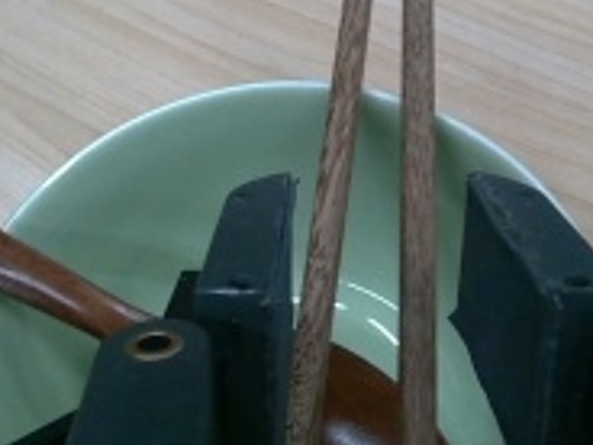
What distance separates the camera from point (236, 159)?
0.165m

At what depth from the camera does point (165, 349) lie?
0.234 feet

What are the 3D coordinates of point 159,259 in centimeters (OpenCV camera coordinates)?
(-3.4, 0.9, 17.5)

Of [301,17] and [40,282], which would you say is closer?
[40,282]

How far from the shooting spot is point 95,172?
0.496 feet

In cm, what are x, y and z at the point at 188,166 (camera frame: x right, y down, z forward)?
(-2.5, -1.3, 16.3)

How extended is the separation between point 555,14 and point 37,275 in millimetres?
209

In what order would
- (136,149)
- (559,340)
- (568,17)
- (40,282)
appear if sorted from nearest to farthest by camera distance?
(559,340) → (40,282) → (136,149) → (568,17)

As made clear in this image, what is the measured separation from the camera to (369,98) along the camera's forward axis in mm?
152

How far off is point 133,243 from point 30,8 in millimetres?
152

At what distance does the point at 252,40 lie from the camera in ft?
0.840

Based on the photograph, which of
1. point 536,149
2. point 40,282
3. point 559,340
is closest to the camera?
point 559,340

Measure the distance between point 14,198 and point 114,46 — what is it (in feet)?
0.227

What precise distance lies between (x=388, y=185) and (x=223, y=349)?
0.308ft

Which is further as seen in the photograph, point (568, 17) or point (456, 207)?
point (568, 17)

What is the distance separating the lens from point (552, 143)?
0.740 feet

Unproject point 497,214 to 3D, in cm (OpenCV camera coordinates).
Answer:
(2.6, -0.1, 9.0)

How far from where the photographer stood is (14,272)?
133 mm

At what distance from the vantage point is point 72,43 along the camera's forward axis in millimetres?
260

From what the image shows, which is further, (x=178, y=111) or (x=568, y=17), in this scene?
(x=568, y=17)

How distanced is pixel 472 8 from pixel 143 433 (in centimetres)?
23.6

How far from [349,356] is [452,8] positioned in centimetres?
15.5

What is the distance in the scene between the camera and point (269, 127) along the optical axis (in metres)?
0.160
